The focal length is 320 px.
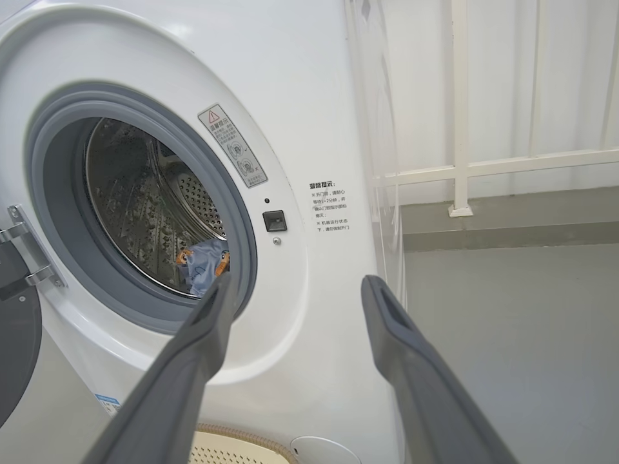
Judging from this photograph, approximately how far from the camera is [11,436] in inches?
26.20

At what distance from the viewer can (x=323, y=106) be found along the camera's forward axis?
0.784ft

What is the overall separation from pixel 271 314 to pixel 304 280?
2.77 inches

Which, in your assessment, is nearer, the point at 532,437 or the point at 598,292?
the point at 532,437

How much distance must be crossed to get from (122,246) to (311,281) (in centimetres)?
38.0

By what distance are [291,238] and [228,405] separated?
29.1 cm

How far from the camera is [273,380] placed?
39.6 cm

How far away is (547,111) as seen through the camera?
930 mm

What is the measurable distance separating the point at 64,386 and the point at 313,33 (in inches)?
40.28

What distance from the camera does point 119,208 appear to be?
0.56 m

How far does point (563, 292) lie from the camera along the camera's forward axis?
31.47 inches

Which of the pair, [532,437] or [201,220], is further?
[201,220]

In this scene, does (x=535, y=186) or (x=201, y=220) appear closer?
(x=201, y=220)

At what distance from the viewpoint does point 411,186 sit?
107.0 centimetres

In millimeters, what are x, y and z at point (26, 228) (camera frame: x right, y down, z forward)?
(-395, -5, 412)

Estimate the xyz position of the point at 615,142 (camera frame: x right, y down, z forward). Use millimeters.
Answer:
(877, -257, 932)

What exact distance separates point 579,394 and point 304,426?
0.49 meters

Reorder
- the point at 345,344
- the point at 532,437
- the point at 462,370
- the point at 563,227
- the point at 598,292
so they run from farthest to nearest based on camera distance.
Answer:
the point at 563,227
the point at 598,292
the point at 462,370
the point at 532,437
the point at 345,344

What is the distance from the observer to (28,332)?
16.69 inches

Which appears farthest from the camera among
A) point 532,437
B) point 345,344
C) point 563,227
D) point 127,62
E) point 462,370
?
point 563,227

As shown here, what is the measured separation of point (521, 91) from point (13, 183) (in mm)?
1169

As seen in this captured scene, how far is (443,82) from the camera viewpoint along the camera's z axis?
0.88m

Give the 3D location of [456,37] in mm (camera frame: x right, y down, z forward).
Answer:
(352, -468, 775)
